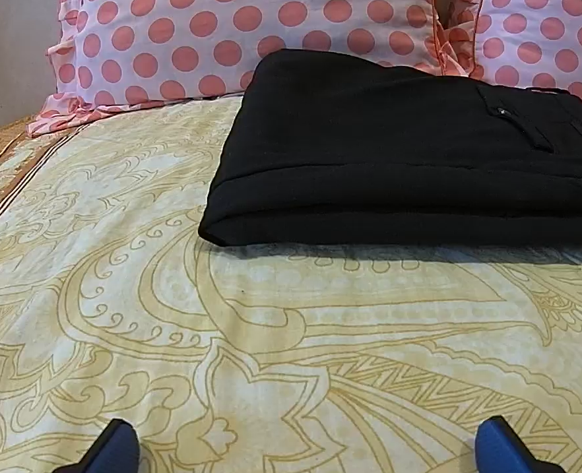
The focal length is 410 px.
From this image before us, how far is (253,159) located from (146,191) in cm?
7.6

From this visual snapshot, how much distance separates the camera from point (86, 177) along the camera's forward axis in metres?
0.270

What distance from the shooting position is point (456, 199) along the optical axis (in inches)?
6.75

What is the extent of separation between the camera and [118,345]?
0.447 feet

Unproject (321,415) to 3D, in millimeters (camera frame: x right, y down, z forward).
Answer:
(9, 53, 111)

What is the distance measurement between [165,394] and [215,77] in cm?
35.6

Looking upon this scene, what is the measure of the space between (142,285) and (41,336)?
0.162ft

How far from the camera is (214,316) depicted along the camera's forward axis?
147 mm

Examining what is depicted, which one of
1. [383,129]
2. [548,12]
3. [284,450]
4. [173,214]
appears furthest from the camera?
[548,12]

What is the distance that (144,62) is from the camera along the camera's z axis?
388 mm

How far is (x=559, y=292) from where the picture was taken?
15.4 cm

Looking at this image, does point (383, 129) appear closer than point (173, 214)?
No

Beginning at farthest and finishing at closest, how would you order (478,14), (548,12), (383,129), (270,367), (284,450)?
(478,14) → (548,12) → (383,129) → (270,367) → (284,450)

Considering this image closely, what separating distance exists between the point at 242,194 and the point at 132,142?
0.184 meters

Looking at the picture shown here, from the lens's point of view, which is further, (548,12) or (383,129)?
(548,12)

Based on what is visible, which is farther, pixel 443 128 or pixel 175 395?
pixel 443 128

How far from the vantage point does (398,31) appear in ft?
1.241

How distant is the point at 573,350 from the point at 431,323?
2.40 inches

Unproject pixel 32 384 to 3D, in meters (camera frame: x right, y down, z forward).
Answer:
(-0.098, 0.050, 0.121)

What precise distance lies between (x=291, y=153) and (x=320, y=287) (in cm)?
7.8

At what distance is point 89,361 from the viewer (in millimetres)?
130

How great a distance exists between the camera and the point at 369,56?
38.3 cm

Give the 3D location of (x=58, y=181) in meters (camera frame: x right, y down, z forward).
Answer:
(-0.176, -0.049, 0.272)
